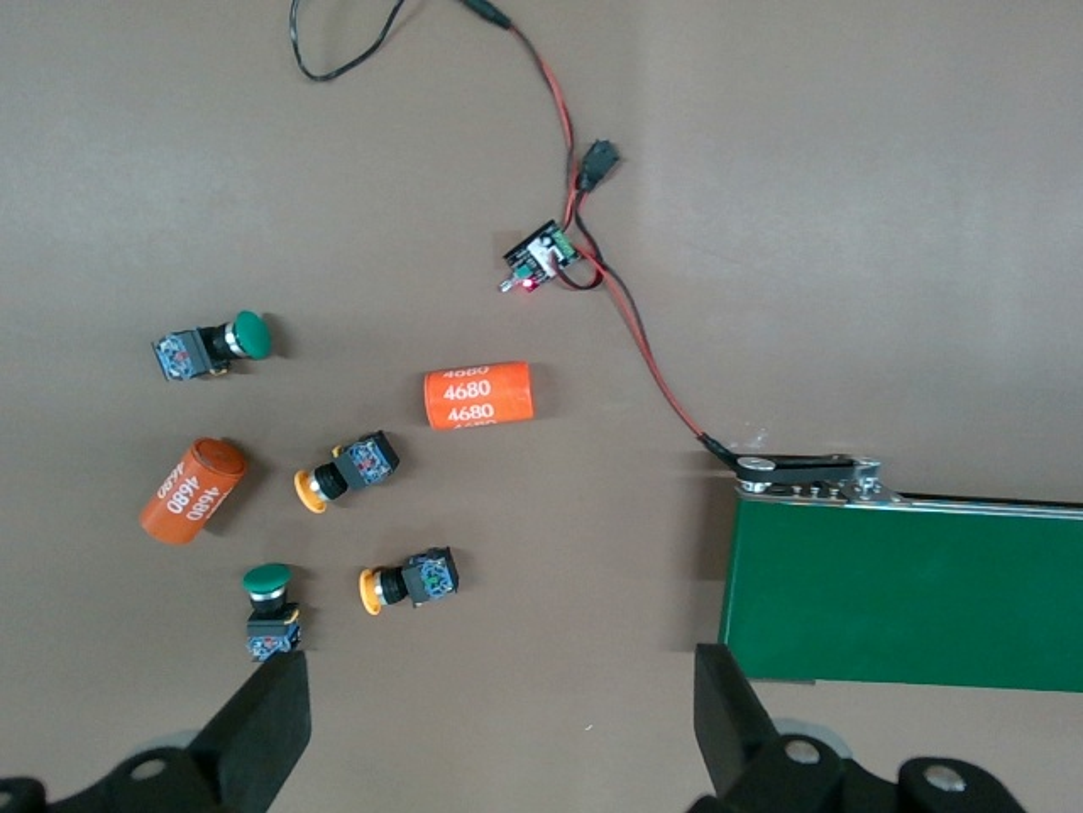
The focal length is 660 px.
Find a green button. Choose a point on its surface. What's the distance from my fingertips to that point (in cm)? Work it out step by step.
Where the fingertips would meet: at (506, 662), depth: about 16.4 cm
Green button: at (249, 329), depth: about 50.5 cm
Forward = object depth - fingertip depth = 50.5 - 16.4 = 34.1 cm
Right of the fingertips: about -22.0 cm
Down from the fingertips: about -12.8 cm
Total distance = sqrt(forward^2 + right^2 + down^2) = sqrt(34.1^2 + (-22.0)^2 + (-12.8)^2) = 42.6 cm
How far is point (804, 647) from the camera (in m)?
0.521
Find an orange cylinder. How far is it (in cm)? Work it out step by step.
Location: (200, 481)
Opposite edges: (157, 538), (229, 444)
Span in the image = sqrt((229 - 157)^2 + (538 - 444)^2) = 118 px
Physical span: about 9.2 cm
Depth = focal length * physical span / span in the image = 660 * 9.2 / 118 = 51.5 cm
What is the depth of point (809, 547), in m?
0.505
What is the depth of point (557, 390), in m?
0.545
